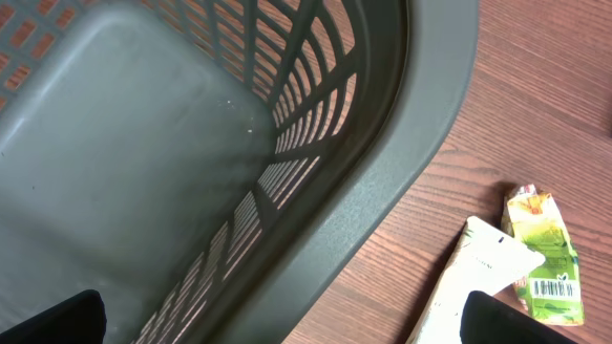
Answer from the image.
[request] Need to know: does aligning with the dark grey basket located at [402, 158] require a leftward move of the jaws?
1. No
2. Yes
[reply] 1.
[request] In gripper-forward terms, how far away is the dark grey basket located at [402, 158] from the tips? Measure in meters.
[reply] 0.013m
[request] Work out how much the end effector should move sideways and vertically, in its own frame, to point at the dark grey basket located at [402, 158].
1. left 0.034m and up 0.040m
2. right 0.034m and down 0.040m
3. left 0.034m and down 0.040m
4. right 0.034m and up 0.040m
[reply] 4.
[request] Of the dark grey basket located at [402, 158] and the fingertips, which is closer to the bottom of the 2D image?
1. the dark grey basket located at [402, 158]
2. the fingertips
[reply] 2.
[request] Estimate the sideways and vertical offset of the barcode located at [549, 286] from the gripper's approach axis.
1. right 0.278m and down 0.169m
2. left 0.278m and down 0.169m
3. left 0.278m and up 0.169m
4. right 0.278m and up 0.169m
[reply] 1.
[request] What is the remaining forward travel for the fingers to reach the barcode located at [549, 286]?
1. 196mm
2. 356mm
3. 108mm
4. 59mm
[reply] 1.
